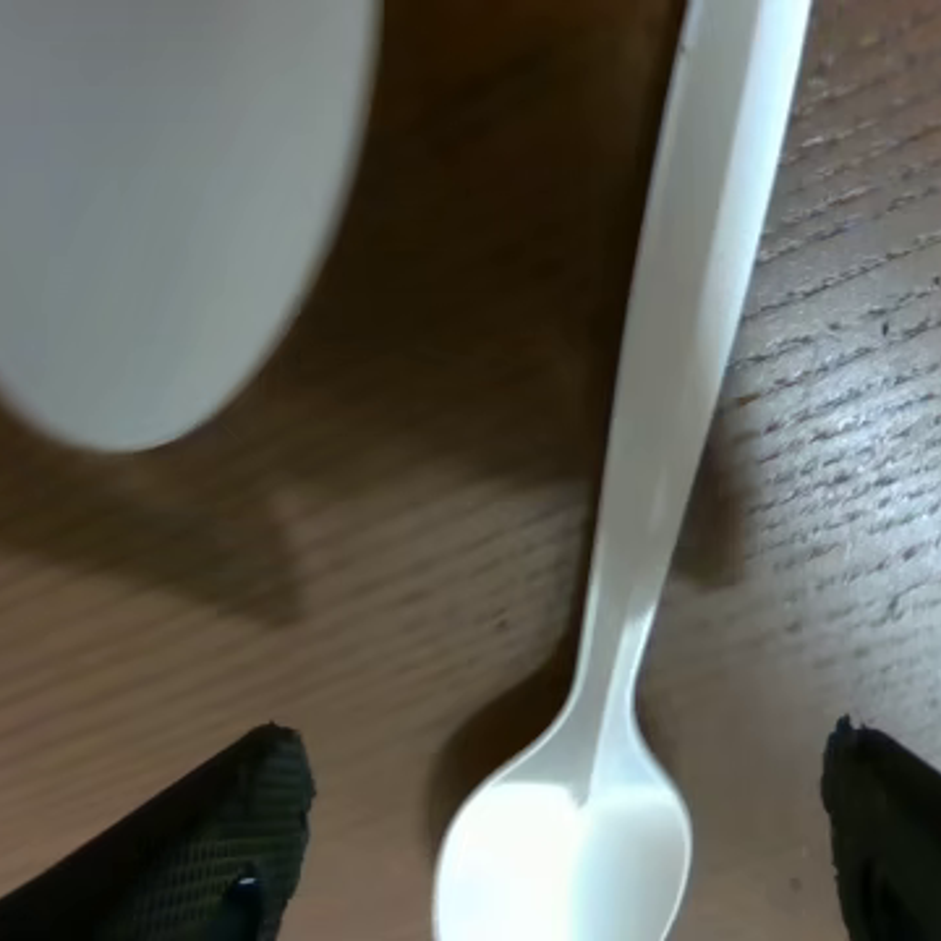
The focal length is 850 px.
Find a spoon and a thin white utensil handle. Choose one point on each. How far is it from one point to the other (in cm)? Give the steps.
Spoon: pixel (565, 848), depth ≈ 11.8 cm
Thin white utensil handle: pixel (741, 37), depth ≈ 7.2 cm
Offset across the image ≈ 9.1 cm
Depth offset = 11.8 − 7.2 = 4.6 cm
Distance = √(offset across the image² + depth offset²) = √(9.1² + 4.6²) = 10.2 cm
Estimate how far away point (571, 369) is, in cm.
9.0
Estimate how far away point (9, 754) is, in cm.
11.7
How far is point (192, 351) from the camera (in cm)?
7.1
